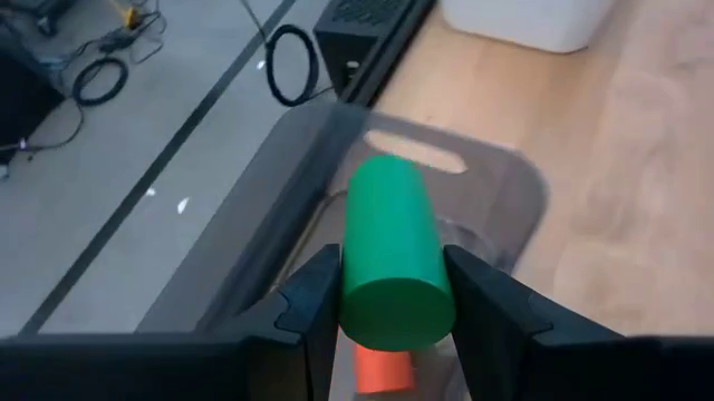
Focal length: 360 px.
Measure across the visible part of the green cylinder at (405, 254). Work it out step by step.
Actual span ≈ 2.6 cm
Opposite edges: (344, 251), (442, 256)
Span in pixels = √((442 − 344)² + (256 − 251)²) = 98 px
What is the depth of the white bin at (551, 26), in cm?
26.6
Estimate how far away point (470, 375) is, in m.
0.085
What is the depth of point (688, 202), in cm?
21.3
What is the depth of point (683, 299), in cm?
19.2
